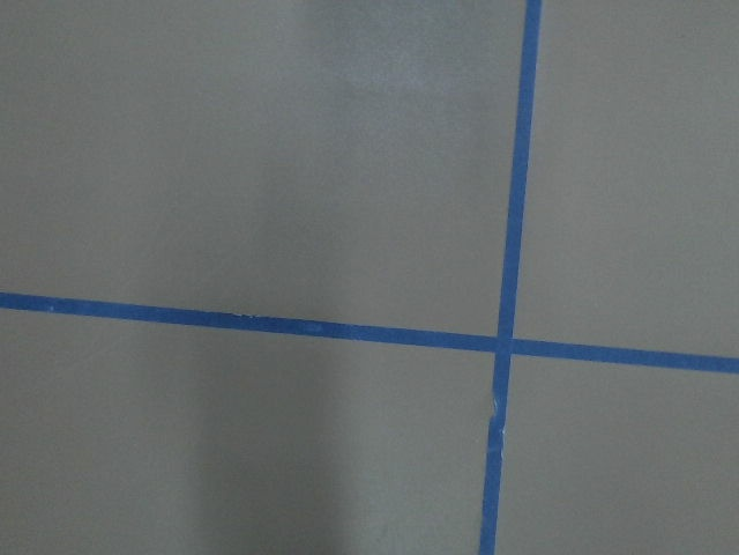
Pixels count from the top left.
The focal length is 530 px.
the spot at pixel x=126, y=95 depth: 13.7 inches
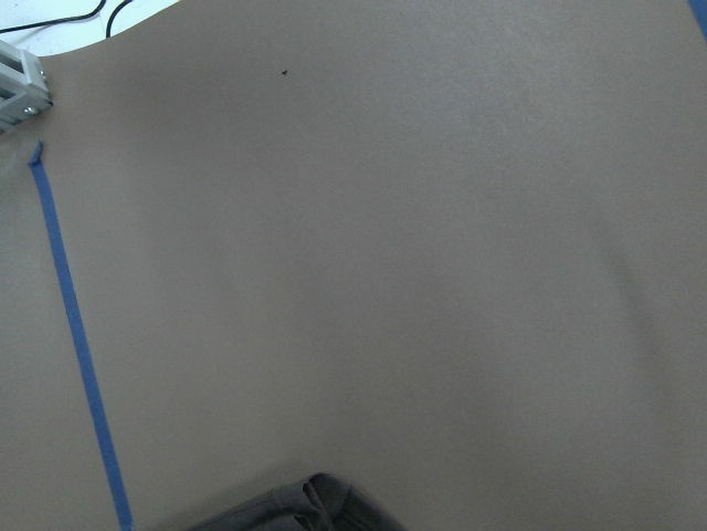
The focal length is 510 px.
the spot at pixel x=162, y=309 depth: 12.6 inches
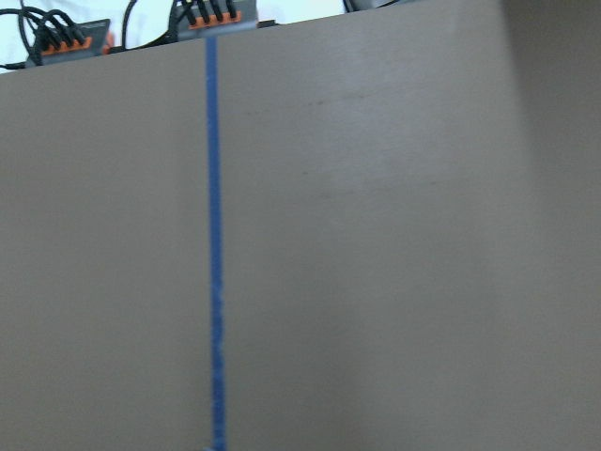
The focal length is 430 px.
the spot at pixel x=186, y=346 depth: 13.2 inches
